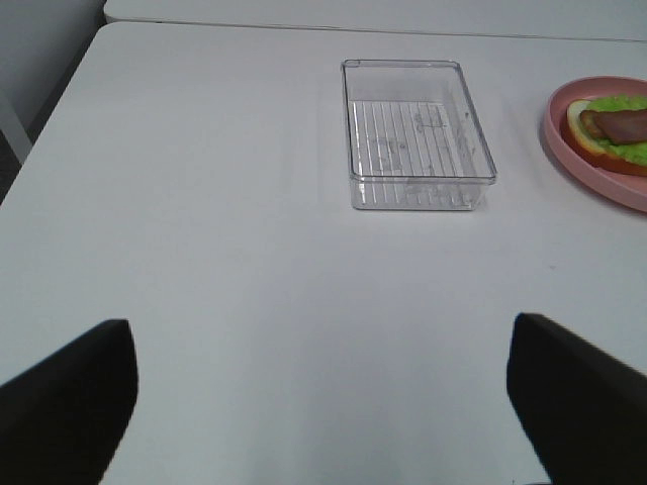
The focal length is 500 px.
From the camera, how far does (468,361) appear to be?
0.384 metres

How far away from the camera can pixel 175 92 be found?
0.590m

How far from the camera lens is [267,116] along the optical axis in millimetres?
569

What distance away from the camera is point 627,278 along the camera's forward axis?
1.450 ft

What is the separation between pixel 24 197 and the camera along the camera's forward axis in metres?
0.474

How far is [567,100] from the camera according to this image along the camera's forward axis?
0.584m

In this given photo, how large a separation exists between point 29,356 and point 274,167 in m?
0.270

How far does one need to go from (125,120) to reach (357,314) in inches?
13.42

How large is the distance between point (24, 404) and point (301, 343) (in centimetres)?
31.6

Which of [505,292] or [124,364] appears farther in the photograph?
[505,292]

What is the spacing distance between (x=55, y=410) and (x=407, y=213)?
0.418 meters

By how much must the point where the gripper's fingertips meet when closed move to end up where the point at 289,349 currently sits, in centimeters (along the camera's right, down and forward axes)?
(-2.4, 6.7, 26.3)

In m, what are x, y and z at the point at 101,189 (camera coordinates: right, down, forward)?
(-0.212, -0.030, 0.484)

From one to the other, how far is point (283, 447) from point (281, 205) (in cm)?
22.1

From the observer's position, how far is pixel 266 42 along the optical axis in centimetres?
67.0

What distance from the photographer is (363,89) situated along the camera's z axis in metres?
0.590

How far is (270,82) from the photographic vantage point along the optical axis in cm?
61.2

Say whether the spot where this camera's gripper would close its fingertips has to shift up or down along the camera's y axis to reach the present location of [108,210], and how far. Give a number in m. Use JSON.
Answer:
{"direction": "up", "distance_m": 0.041}

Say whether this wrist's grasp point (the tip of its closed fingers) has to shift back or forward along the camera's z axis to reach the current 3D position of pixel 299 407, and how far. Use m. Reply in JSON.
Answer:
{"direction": "forward", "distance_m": 0.234}

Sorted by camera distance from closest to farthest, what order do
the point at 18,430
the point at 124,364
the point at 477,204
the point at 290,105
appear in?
the point at 18,430 < the point at 124,364 < the point at 477,204 < the point at 290,105

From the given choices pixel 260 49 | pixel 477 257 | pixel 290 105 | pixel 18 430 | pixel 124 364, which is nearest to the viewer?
pixel 18 430

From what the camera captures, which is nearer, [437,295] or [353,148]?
[437,295]

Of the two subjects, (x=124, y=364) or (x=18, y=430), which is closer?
(x=18, y=430)

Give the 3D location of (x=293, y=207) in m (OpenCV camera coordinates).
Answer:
(-0.027, -0.012, 0.480)

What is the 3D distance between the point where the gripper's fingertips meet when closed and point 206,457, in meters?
0.257

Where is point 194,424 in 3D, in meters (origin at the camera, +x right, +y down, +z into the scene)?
(-0.087, 0.141, 0.345)

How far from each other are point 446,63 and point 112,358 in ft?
1.757
